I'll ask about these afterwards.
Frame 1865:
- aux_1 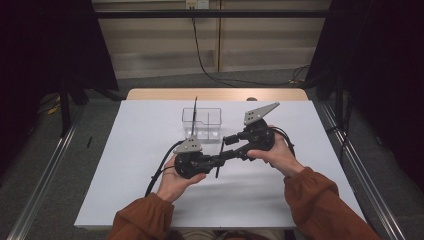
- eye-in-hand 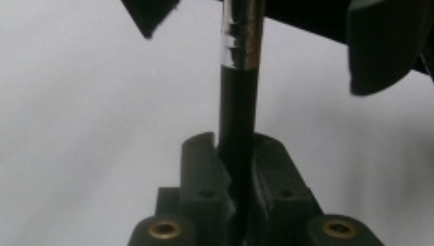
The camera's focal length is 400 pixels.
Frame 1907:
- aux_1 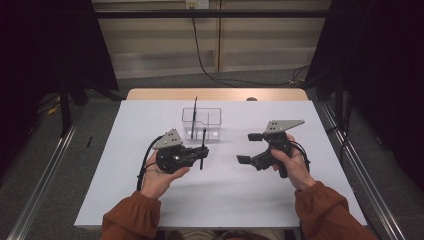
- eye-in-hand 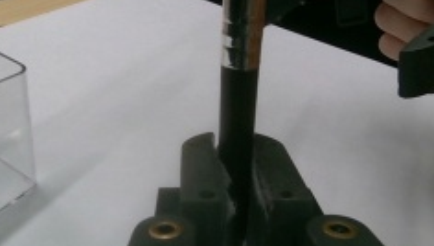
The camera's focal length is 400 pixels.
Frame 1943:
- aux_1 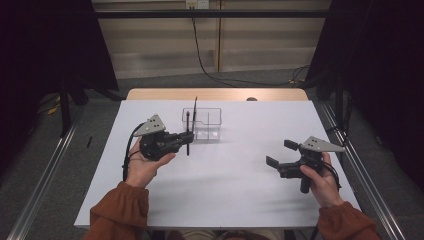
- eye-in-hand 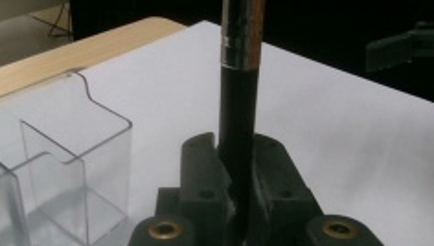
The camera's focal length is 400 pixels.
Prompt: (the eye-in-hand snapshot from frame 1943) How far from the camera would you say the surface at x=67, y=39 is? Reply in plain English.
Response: It's 78.1 inches away.

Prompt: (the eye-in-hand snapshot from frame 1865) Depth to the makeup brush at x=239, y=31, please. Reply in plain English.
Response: Around 2.8 inches.

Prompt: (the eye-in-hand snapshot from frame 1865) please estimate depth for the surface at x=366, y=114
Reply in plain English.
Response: It's about 14.3 inches away.

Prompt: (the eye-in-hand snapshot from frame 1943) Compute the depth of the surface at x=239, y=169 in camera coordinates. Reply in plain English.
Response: It's roughly 3.2 inches from the lens.

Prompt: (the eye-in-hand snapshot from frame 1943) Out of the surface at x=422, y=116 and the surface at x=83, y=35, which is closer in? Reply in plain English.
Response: The surface at x=422, y=116 is the nearer one.

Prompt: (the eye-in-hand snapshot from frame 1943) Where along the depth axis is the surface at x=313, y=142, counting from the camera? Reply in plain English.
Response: The depth is 16.5 inches.

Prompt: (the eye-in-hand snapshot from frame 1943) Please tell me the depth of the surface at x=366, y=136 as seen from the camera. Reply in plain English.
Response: 17.4 inches.

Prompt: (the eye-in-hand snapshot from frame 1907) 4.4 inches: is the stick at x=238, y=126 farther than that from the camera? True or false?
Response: false

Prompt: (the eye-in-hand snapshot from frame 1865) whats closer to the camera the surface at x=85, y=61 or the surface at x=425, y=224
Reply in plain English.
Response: The surface at x=425, y=224 is nearer the lens.

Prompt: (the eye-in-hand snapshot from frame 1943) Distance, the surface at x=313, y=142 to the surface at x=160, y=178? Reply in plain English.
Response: It's about 6.7 inches.

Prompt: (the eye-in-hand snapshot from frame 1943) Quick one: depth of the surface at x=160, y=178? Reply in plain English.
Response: 13.3 inches, roughly.

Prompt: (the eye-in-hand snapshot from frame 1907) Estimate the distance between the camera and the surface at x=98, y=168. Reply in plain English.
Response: Roughly 10.7 inches from the viewpoint.

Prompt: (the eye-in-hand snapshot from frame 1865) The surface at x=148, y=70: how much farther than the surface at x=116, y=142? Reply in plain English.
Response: Roughly 3.1 inches.

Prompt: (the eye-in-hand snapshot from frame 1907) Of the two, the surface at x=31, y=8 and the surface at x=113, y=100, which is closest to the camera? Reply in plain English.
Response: The surface at x=113, y=100 is closer.

